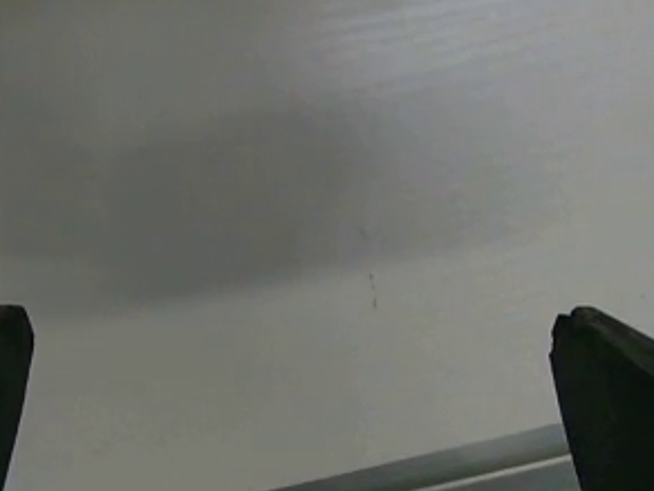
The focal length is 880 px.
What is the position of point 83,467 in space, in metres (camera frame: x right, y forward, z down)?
(-0.074, 0.269, 0.067)

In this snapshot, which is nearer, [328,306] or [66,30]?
[66,30]

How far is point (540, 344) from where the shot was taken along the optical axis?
26.0 centimetres

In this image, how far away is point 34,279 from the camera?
0.225 meters

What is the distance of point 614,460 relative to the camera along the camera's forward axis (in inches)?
4.83

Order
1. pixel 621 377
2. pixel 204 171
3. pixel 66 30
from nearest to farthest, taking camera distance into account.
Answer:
pixel 621 377 → pixel 66 30 → pixel 204 171

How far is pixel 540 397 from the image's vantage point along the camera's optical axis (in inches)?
10.76

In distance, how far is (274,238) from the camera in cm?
22.7

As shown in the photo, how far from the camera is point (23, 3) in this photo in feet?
0.597

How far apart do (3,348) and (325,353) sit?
0.422 feet

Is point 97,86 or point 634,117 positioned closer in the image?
point 97,86

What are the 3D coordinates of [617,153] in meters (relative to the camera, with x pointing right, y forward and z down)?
(0.073, 0.223, -0.023)

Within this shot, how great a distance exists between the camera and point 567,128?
0.217 meters

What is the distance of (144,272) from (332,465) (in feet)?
0.311

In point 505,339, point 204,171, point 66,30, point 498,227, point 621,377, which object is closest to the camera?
point 621,377

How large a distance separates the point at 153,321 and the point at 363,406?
7.0cm

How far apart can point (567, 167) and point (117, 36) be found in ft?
0.378

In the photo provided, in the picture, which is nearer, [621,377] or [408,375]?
[621,377]

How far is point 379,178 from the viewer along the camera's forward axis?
0.219 m

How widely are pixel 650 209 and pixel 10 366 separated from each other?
0.169 m

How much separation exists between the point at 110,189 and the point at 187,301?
4.0cm

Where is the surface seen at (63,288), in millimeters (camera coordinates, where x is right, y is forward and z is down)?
(-68, 228, 11)

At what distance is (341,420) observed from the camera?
26.9 centimetres
